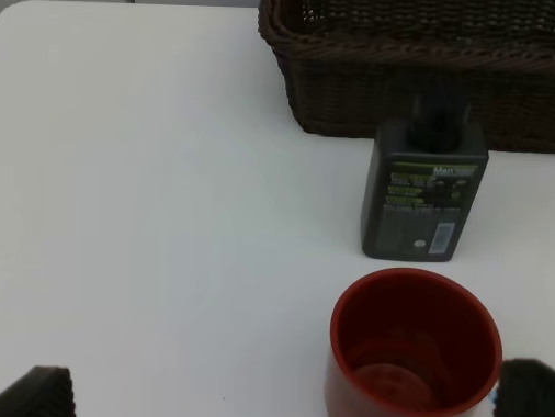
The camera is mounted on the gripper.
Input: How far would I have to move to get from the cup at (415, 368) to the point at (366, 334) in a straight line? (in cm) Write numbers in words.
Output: four centimetres
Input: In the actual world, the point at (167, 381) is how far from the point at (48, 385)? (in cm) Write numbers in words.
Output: thirty centimetres
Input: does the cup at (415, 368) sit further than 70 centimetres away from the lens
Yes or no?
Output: no
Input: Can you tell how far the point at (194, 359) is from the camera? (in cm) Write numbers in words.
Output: forty centimetres
